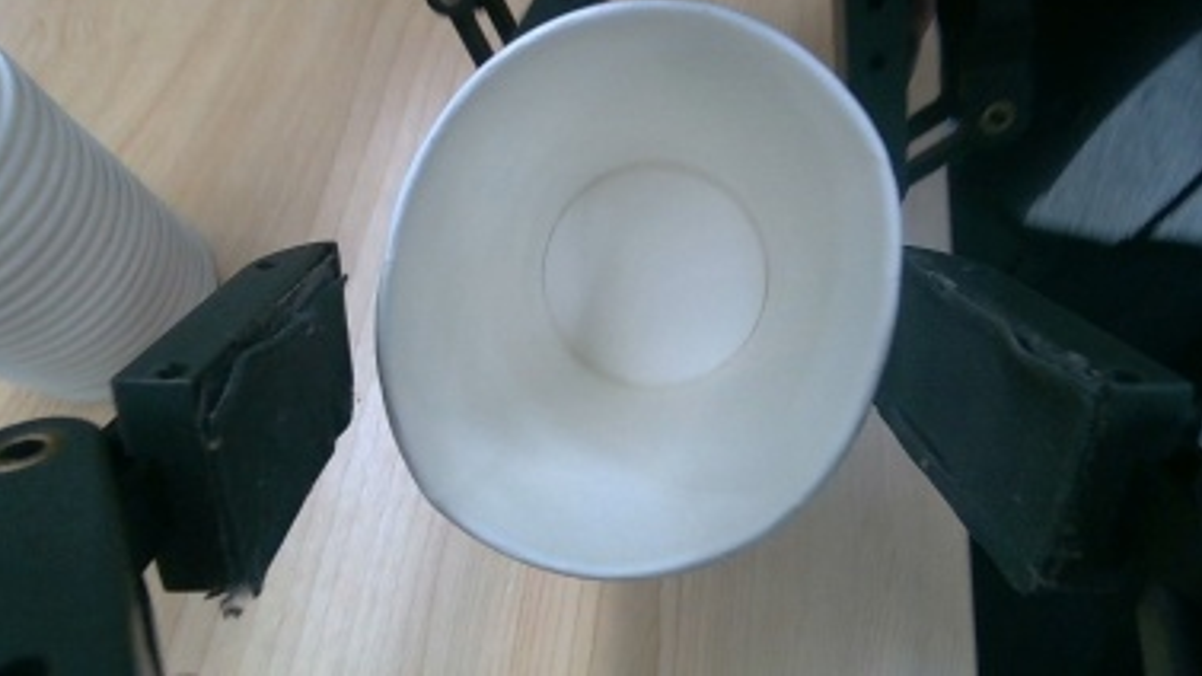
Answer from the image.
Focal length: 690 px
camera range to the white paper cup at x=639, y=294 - 11 cm.
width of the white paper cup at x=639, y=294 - 6 cm.
